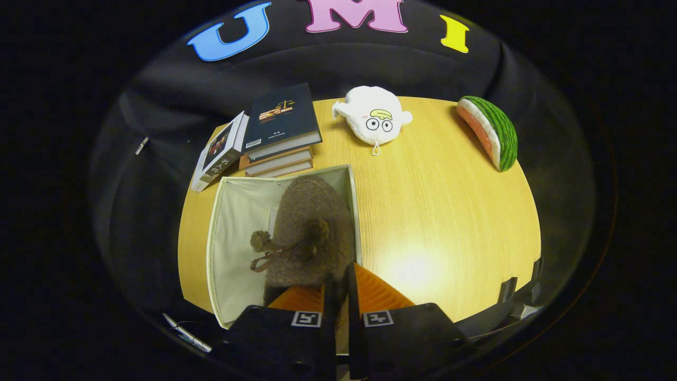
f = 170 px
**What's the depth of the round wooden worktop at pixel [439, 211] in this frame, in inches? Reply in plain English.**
From the viewpoint of this photo, the round wooden worktop at pixel [439, 211] is 13.3 in away.

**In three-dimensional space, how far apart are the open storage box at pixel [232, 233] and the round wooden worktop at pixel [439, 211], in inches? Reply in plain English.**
The round wooden worktop at pixel [439, 211] lies at a distance from the open storage box at pixel [232, 233] of about 15.5 in.

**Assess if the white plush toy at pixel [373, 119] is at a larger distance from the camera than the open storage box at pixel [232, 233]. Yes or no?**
Yes

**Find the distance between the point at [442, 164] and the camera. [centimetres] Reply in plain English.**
From the viewpoint of this photo, the point at [442, 164] is 38.4 cm away.

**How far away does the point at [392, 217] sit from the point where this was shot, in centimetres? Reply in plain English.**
Seen from the camera, the point at [392, 217] lies at a depth of 34.6 cm.

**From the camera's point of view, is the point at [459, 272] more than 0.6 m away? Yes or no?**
No

